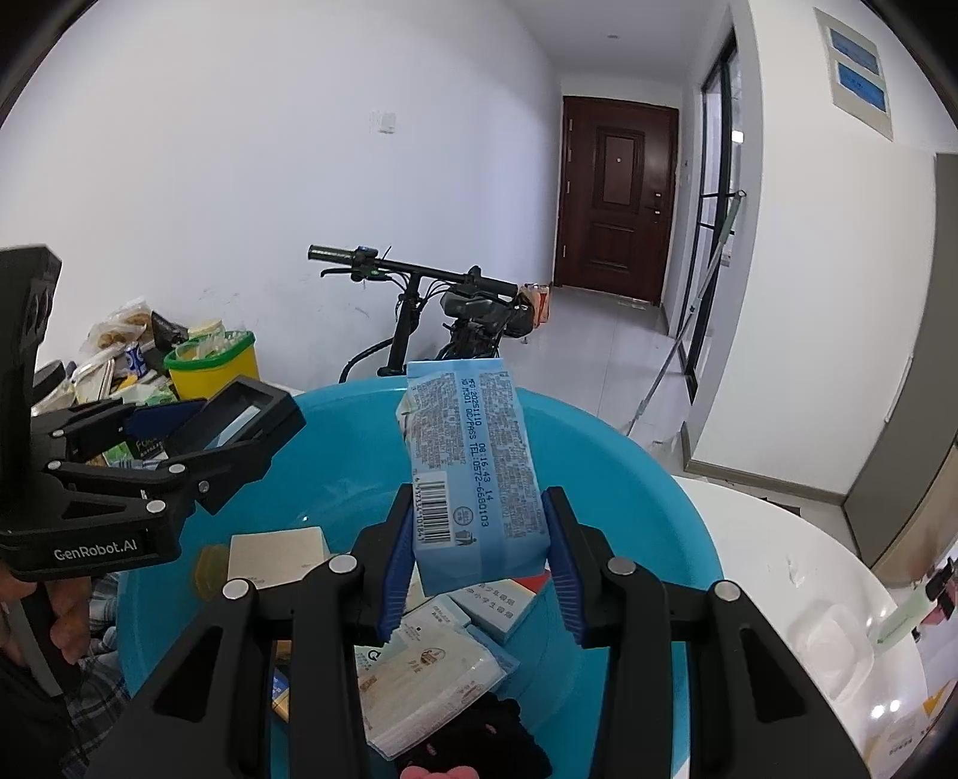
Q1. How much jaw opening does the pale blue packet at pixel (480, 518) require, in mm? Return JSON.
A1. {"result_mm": 37}

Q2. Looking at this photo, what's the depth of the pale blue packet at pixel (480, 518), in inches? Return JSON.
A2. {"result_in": 4.0}

